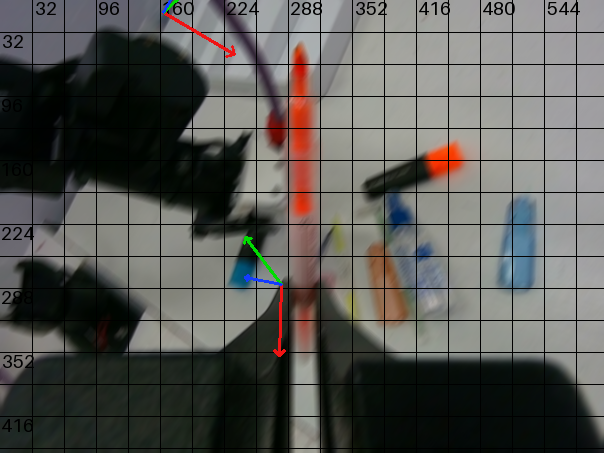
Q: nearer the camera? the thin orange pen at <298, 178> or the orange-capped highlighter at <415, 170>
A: thin orange pen
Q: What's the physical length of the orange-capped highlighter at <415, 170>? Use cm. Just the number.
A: 10
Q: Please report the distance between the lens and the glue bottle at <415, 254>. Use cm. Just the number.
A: 36
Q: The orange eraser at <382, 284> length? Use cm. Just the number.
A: 8
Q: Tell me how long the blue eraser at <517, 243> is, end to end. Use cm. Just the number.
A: 9
